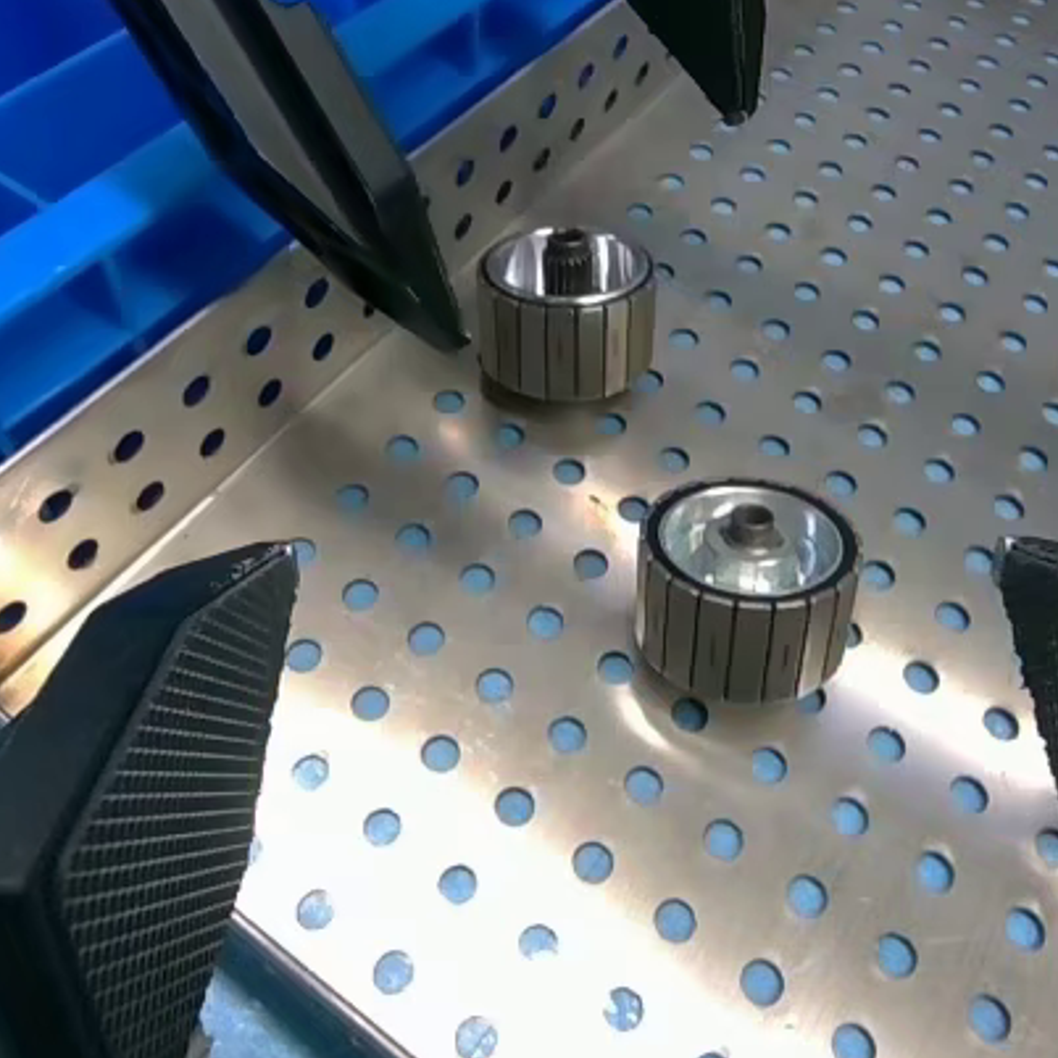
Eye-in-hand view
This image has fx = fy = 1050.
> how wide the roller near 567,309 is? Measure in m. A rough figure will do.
0.04m.
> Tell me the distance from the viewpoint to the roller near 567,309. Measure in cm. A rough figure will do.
21cm.
